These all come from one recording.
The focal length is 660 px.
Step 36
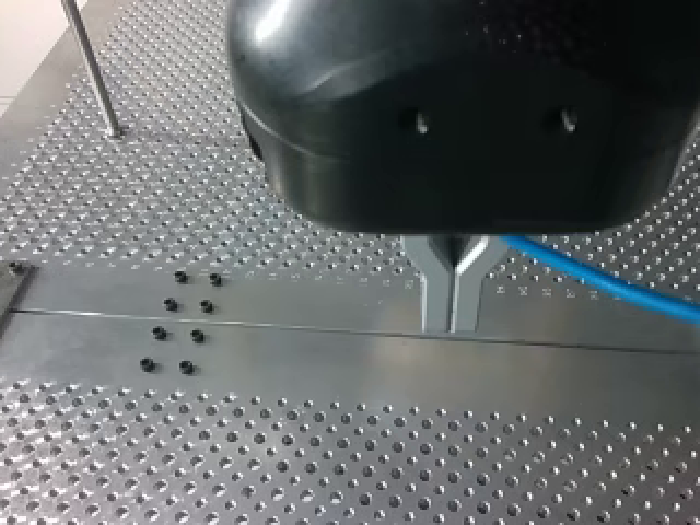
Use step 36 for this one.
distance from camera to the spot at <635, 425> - 47.5 centimetres.
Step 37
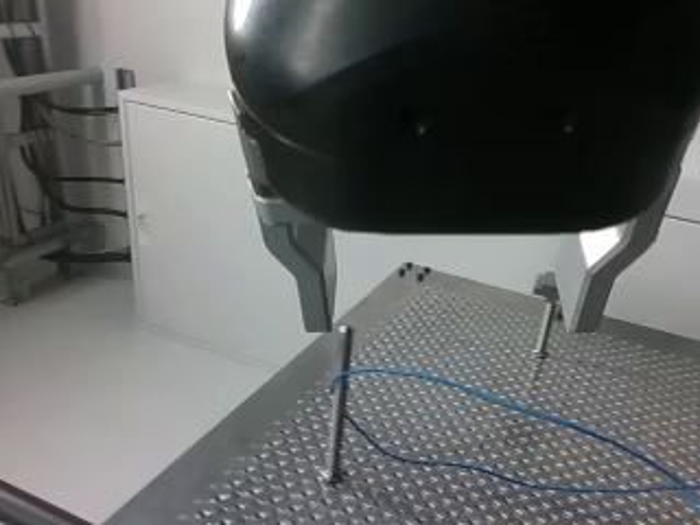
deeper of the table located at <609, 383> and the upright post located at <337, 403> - The table.
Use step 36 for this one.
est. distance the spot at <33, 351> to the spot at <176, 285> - 11.8 centimetres.
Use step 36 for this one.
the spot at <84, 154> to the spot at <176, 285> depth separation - 12.4 centimetres.
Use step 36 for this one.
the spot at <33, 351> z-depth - 54.3 centimetres.
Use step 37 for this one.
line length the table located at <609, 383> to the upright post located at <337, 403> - 37.8 centimetres.
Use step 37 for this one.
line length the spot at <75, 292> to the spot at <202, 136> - 88.4 centimetres.
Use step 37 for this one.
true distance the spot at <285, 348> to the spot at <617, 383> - 119.6 centimetres.
